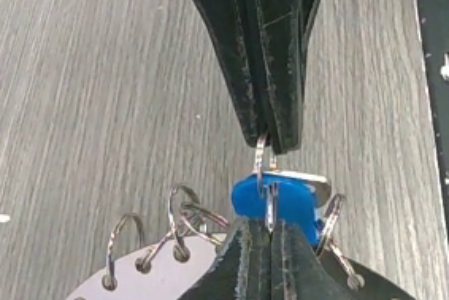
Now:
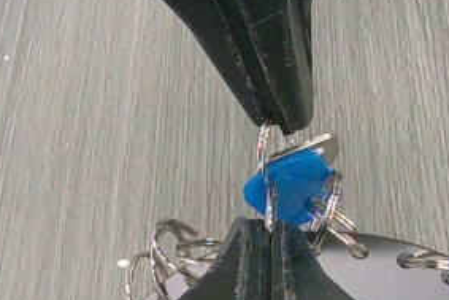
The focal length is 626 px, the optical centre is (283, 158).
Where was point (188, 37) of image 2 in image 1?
[103, 5]
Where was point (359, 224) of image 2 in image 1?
hidden
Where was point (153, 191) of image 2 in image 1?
[45, 149]
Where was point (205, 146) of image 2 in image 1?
[108, 112]
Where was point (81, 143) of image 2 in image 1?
out of view
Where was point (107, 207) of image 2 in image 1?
out of view
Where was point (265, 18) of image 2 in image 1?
moved
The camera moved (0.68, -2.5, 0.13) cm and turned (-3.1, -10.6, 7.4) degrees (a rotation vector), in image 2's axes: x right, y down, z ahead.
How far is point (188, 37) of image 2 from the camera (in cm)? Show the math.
Match in image 1: (103, 5)
Lens distortion: small
With the camera's turn undone = (103, 5) rotated by (3.1, 10.6, -7.4) degrees = (202, -8)
Disparity in y = -8 - 37 = -45 px
Pixels from centre = -8 - 158 = -166 px
Depth = (focal length * move down - pixels from centre * move ahead) / disparity = (626 * (-2.5) - (-166) * 0.13) / (-45) = (-1565 - (-21.58)) / (-45) = -1543.42 / (-45) = 34.3 cm
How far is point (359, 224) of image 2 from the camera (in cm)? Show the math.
Match in image 1: hidden, so can't triangulate
Depth by eye ≈ 26.2 cm
